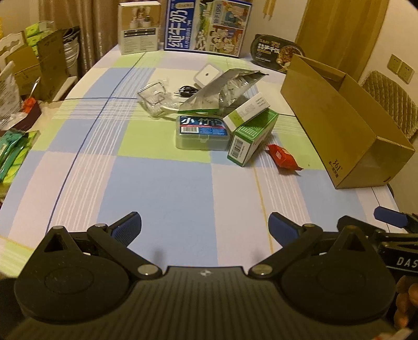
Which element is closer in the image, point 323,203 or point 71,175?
point 71,175

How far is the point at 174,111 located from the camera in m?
0.33

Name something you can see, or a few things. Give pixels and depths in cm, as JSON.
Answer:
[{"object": "boxes", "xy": [252, 136], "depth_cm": 26.0}]

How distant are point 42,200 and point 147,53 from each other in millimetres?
559

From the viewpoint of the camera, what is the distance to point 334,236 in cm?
7.9

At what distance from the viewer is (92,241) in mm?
77

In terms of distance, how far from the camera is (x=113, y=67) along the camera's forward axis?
469 millimetres

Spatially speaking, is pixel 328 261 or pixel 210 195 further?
pixel 210 195

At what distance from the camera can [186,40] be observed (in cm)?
56.3

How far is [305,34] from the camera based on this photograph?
2.008ft

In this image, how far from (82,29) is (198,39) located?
1215mm

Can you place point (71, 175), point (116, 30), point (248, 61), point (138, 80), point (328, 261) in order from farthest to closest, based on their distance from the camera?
point (116, 30), point (248, 61), point (138, 80), point (71, 175), point (328, 261)

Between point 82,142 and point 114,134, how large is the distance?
60 millimetres

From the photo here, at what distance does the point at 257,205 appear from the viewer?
25.2 cm

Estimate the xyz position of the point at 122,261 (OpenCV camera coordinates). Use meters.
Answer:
(-0.032, 0.036, 0.063)

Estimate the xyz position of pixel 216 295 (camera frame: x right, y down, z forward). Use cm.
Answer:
(0.3, 3.8, 4.8)

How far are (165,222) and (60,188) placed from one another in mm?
162

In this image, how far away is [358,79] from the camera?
761mm
